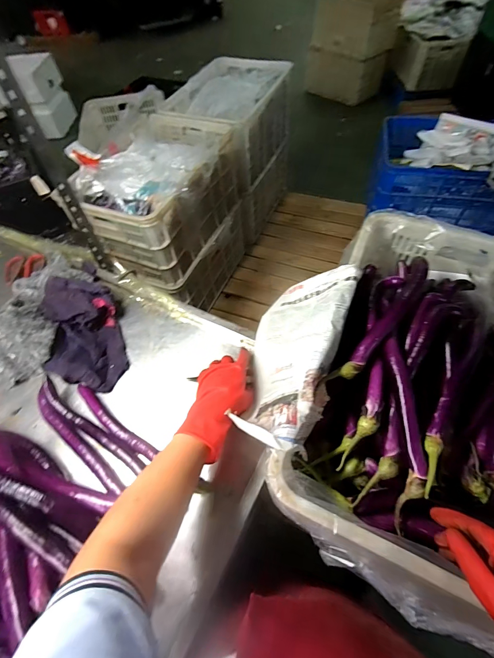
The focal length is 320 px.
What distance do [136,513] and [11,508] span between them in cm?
22.5

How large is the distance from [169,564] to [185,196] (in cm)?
95.3

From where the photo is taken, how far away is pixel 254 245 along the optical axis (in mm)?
1732

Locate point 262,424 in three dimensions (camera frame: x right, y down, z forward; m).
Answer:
(0.023, 0.143, 0.481)

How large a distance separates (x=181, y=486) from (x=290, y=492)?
135 mm

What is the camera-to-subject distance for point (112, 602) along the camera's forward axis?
0.807 feet

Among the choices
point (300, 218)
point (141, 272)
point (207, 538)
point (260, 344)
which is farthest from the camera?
point (300, 218)

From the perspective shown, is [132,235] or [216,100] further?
[216,100]

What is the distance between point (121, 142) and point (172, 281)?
1.892 feet

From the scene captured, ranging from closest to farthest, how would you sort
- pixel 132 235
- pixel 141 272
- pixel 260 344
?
1. pixel 260 344
2. pixel 132 235
3. pixel 141 272

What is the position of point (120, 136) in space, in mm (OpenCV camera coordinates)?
(-488, -741, 1229)

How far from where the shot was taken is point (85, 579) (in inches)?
10.55

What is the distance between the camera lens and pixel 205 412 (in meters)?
0.44

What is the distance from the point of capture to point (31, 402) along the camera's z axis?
590 mm

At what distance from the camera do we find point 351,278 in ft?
1.89

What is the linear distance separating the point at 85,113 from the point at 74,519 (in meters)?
1.81

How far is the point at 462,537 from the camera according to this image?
1.126ft

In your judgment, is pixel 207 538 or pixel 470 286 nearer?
pixel 207 538

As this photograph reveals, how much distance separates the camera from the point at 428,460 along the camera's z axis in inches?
18.61

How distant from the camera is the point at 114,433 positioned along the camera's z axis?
1.728 feet

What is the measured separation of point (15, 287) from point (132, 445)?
1.488 ft

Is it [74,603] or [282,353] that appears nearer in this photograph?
[74,603]

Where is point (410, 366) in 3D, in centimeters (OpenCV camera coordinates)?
(27.6, 6.2, 53.8)
